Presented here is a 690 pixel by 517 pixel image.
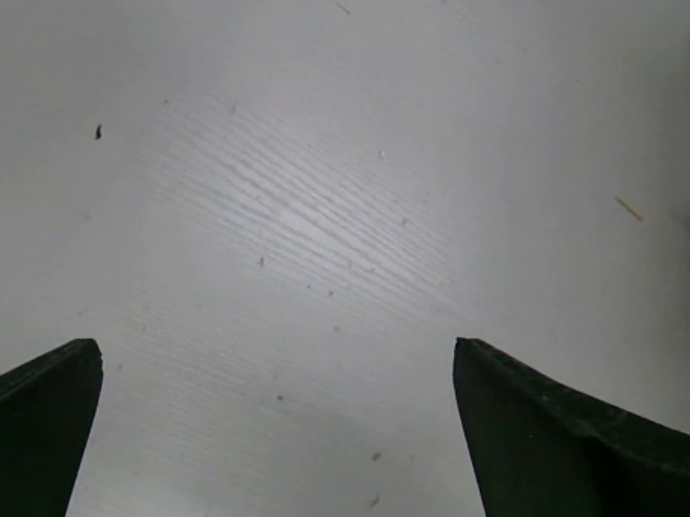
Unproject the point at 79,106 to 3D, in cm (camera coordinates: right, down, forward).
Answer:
(-12.5, -7.1, 27.1)

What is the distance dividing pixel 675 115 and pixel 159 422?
0.410 metres

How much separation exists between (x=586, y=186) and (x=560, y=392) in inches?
13.18

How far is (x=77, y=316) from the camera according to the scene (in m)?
0.269

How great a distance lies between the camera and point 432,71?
1.171 feet

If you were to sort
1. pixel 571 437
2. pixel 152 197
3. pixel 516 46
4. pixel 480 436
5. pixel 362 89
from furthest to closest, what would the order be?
pixel 516 46
pixel 362 89
pixel 152 197
pixel 480 436
pixel 571 437

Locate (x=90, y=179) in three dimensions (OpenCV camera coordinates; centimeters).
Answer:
(-12.1, -3.8, 27.2)

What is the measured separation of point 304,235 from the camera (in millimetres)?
320

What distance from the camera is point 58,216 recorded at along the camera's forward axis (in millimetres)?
266

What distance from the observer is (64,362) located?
12.3 centimetres

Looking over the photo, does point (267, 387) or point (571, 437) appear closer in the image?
point (571, 437)

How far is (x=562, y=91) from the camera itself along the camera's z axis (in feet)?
1.316

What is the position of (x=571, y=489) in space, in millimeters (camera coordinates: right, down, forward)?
(33, 34, 88)

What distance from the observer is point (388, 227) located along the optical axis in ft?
1.124

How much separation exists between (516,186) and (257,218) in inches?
6.76

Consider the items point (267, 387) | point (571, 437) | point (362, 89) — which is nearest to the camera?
point (571, 437)

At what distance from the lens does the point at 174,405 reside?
0.288m

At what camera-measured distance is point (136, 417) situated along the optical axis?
28.0 centimetres

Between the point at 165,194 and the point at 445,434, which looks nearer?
the point at 165,194

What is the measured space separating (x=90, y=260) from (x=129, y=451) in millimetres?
95

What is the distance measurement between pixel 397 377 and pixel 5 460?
0.868 ft

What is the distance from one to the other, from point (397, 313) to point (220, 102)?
0.498 feet

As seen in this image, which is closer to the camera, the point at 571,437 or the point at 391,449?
the point at 571,437
